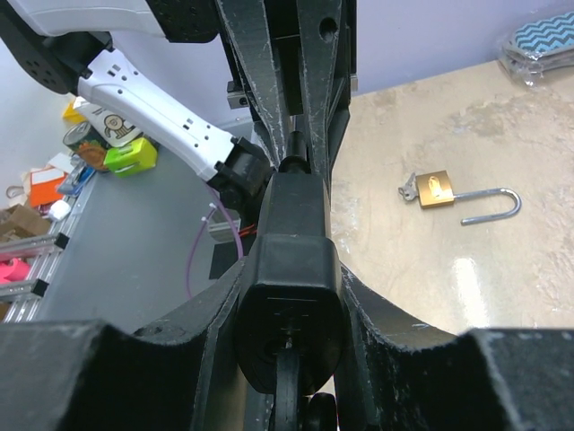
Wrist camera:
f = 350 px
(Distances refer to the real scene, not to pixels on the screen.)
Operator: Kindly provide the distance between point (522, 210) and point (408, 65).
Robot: 36.4 cm
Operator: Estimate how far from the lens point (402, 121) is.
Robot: 62.5 cm
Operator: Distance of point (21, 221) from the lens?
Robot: 204.9 cm
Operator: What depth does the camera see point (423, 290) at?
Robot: 45.3 cm
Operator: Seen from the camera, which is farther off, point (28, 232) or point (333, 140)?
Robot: Point (28, 232)
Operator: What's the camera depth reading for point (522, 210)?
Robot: 46.4 cm
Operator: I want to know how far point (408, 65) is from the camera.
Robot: 67.4 cm
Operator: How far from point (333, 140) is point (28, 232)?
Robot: 243.2 cm
